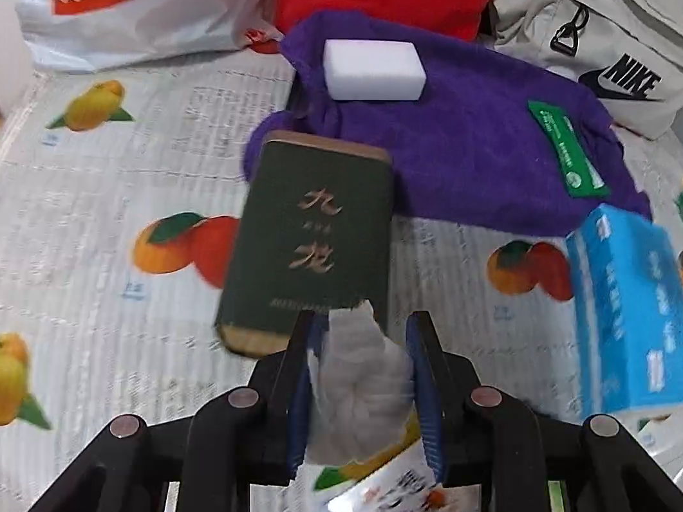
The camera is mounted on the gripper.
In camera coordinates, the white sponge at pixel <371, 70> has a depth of 31 cm.
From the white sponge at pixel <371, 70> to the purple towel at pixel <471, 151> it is 11 cm.
